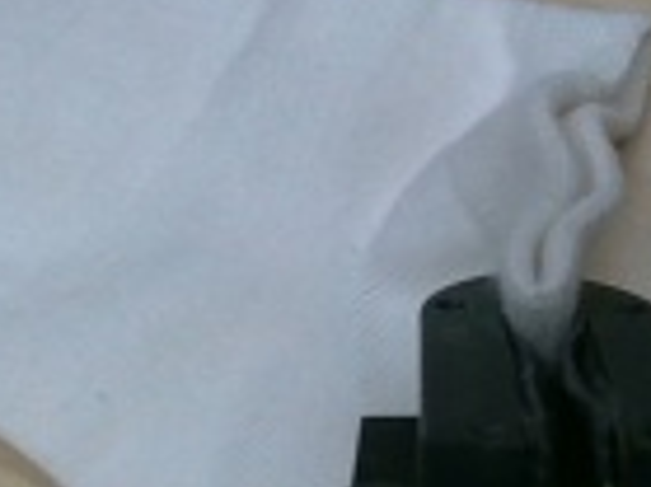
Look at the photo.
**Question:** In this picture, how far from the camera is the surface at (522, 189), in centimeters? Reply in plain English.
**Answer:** The camera is separated from the surface at (522, 189) by 10.4 cm.

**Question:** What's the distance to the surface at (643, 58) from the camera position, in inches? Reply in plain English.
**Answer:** The surface at (643, 58) lies at roughly 5.1 in from the camera.

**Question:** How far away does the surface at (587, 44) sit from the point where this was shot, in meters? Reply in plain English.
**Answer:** In camera coordinates, the surface at (587, 44) has a depth of 0.117 m.

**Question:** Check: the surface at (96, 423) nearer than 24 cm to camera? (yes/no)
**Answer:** yes

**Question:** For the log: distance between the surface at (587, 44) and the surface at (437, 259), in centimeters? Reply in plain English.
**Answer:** The straight-line distance between the surface at (587, 44) and the surface at (437, 259) is 3.4 cm.

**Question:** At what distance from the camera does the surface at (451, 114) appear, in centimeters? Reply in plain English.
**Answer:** The surface at (451, 114) sits 11.7 cm from the camera.

